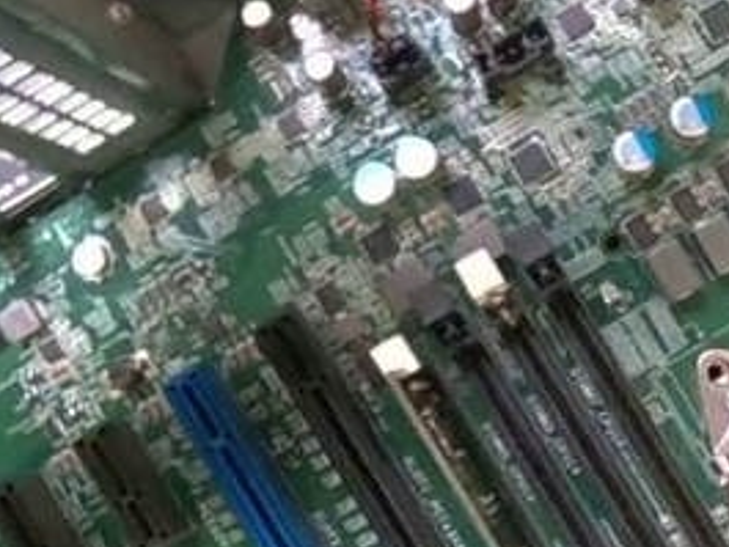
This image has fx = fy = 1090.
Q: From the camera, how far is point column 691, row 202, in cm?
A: 20.6 centimetres.
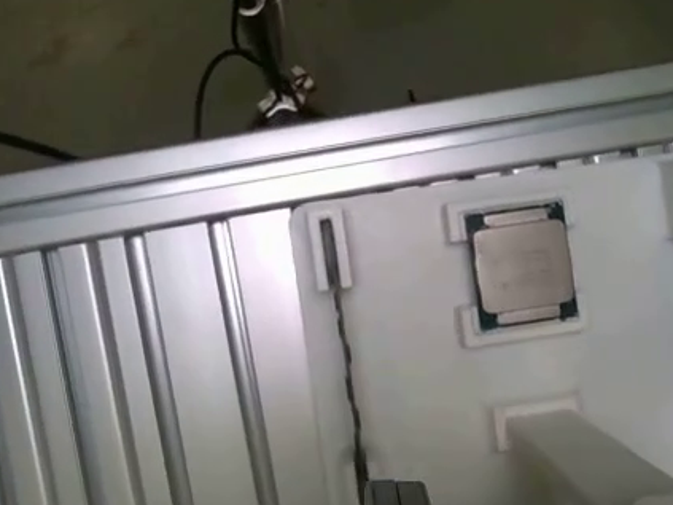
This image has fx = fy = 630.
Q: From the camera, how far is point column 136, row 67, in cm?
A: 114.5 centimetres.
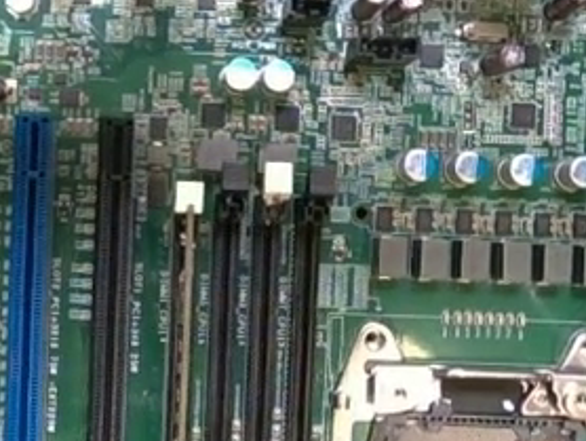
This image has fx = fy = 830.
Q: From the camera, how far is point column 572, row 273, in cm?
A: 22.7 centimetres.
